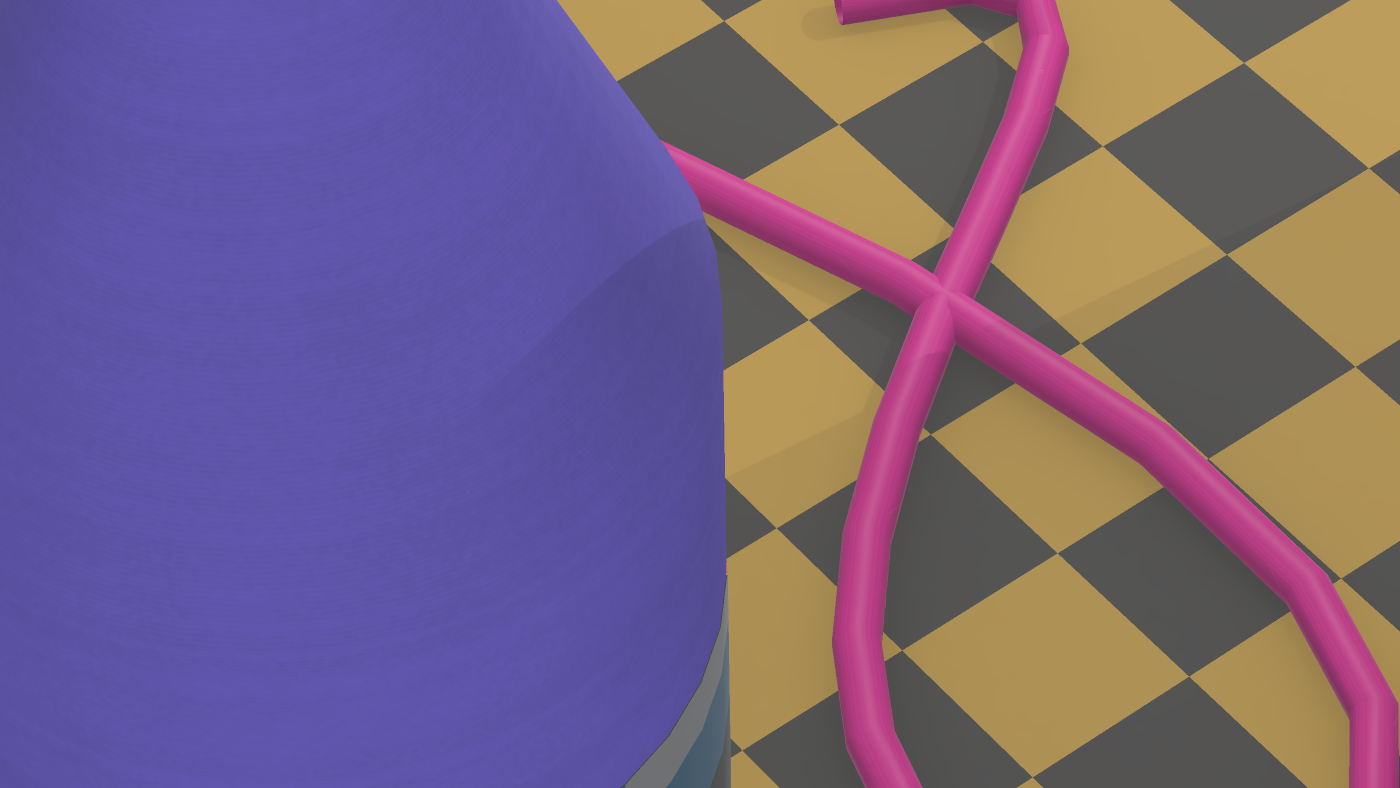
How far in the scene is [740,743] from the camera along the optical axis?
69.0cm

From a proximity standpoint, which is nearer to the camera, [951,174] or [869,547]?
[869,547]

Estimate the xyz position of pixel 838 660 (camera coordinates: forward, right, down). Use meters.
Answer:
(0.693, 0.017, 0.033)

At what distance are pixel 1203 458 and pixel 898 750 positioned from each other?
61 millimetres

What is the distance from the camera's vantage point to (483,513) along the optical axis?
46.3 cm

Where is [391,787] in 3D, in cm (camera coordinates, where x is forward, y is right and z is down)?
(47.9, -2.6, 3.4)

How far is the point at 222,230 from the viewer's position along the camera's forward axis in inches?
17.59

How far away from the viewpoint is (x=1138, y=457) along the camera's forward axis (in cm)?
71.5

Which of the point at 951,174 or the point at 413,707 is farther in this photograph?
the point at 951,174

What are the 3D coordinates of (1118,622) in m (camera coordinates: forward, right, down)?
(0.702, 0.052, 0.029)

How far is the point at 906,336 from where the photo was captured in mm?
728

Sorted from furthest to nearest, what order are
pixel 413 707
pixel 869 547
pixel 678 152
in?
pixel 678 152 → pixel 869 547 → pixel 413 707

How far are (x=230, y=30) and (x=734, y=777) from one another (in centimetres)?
26.2

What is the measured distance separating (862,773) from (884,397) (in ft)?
0.196

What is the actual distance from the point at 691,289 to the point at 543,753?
0.042 metres

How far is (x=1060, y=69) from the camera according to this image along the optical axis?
759 mm

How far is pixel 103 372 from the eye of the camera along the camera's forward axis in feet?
1.492

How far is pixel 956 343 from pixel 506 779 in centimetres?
25.3

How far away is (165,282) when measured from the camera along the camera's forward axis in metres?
0.449

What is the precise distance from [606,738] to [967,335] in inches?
9.57

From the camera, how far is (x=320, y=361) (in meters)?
0.452

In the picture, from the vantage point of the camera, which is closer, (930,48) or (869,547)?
(869,547)

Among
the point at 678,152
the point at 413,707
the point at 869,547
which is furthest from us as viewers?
the point at 678,152
